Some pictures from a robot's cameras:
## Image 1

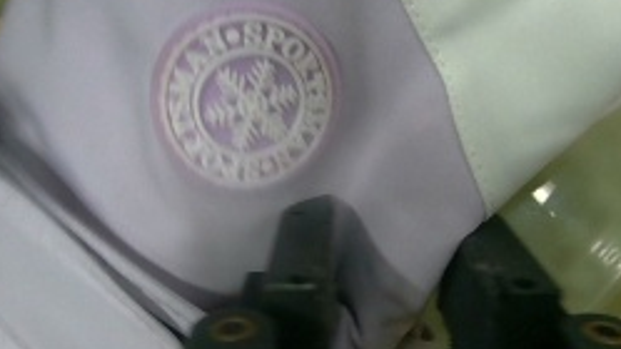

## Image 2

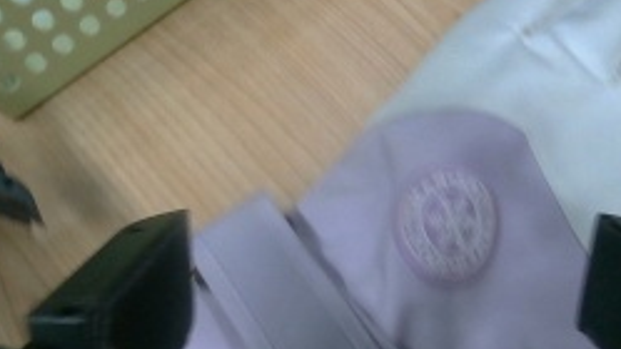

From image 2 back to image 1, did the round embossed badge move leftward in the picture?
Yes.
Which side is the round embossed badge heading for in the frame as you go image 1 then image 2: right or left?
Right.
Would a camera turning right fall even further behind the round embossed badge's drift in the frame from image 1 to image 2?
No.
